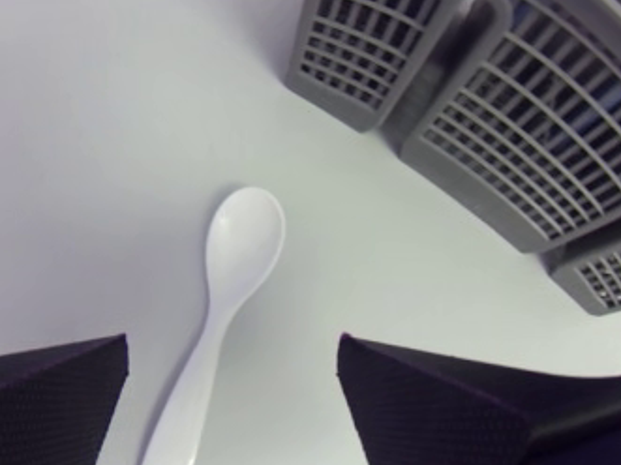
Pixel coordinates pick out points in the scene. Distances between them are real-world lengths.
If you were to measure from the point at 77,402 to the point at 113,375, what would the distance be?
2.2 cm

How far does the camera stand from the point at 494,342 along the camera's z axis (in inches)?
6.91

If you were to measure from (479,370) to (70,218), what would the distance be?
15.0 cm

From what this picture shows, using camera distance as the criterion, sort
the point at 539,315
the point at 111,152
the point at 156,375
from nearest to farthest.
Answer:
the point at 156,375 < the point at 111,152 < the point at 539,315

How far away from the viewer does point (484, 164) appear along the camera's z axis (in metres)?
0.164

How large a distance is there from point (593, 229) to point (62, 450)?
0.189 meters

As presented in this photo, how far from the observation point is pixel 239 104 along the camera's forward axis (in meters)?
0.181

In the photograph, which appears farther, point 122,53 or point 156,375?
point 122,53

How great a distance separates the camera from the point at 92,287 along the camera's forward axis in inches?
5.62

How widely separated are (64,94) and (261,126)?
0.093 m

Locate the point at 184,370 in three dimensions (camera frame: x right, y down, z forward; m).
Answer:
(-0.044, 0.050, 0.142)

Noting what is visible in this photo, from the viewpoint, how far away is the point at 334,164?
7.19 inches

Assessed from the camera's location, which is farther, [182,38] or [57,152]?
[182,38]

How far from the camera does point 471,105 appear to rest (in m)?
0.147

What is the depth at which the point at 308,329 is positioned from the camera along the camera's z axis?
158 mm

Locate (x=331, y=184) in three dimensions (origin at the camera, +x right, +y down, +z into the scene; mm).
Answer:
(9, -20, 179)

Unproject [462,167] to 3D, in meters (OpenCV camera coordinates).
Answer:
(0.066, -0.027, 0.174)

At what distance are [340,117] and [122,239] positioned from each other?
4.22 inches

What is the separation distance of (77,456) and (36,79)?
0.175 metres

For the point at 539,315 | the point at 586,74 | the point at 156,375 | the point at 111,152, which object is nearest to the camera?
the point at 586,74

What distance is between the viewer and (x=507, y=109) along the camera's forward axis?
0.449ft

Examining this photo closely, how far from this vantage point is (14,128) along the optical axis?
15.3 centimetres

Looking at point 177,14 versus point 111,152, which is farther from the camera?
point 177,14
